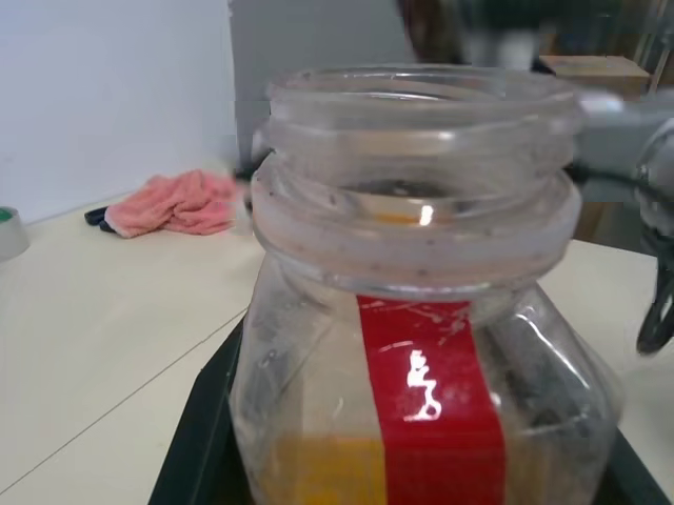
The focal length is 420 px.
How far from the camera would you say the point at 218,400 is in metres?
0.065

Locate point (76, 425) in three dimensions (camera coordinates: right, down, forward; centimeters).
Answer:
(-18.6, 12.3, 29.4)

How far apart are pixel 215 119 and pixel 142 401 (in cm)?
66.1

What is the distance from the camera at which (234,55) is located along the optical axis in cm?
82.0

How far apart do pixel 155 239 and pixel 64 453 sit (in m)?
0.322

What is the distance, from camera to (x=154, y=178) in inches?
24.63

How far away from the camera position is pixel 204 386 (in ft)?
0.224

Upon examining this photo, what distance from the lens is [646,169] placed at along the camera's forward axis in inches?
8.53

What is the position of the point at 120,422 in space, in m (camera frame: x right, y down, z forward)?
(-0.156, 0.122, 0.297)

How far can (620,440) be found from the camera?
2.67 inches

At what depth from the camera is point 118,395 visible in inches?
12.56

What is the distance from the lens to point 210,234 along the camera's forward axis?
57.0 cm

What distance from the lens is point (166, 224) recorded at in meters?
0.574

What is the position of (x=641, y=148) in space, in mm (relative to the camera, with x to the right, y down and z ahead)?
(160, -55, 216)

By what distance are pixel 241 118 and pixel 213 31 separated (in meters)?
0.169
